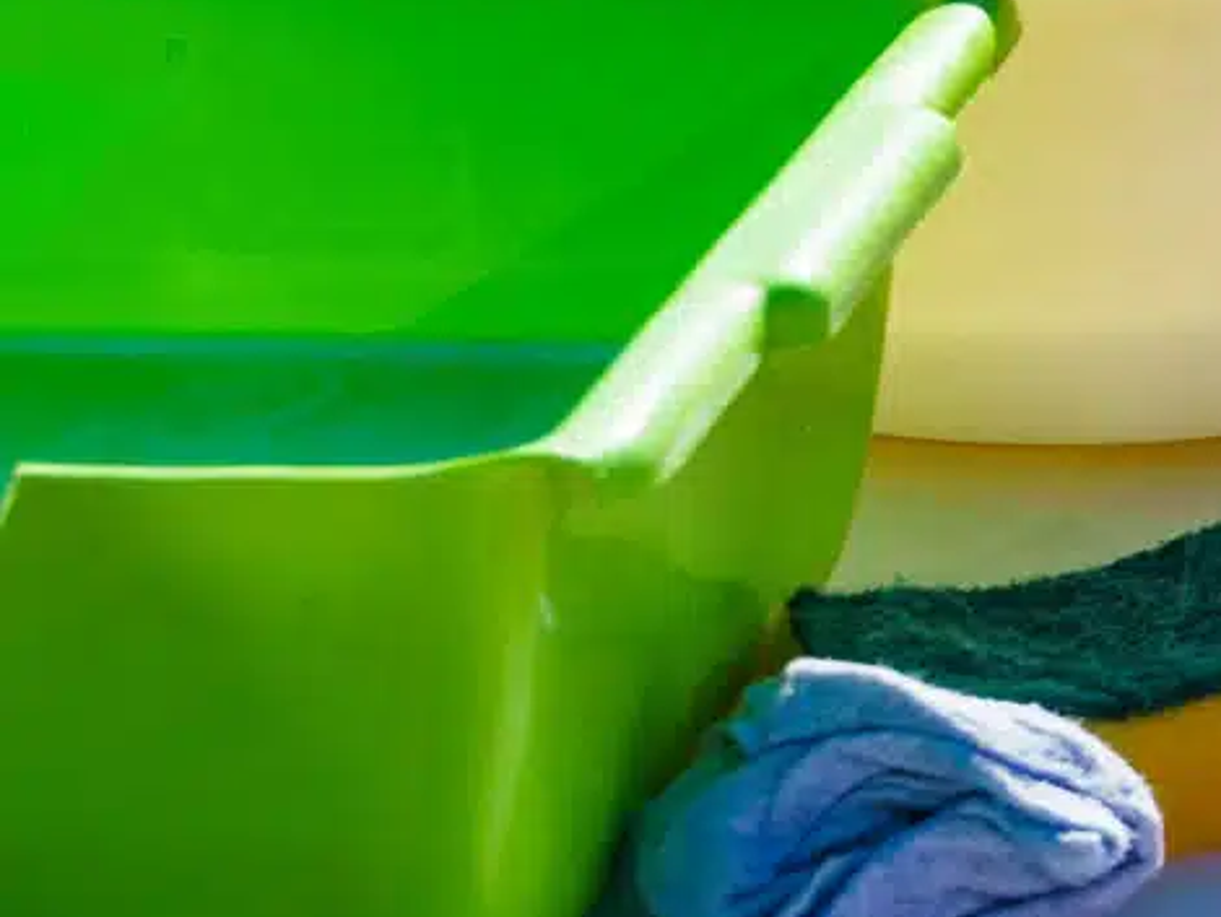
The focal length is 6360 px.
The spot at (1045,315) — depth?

1.4 meters

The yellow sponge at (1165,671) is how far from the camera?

1.3 meters

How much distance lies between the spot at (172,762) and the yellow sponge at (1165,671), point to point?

0.2 meters

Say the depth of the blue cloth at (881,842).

1.2 meters

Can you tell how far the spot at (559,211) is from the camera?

1.3 meters

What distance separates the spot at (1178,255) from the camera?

1.4 meters

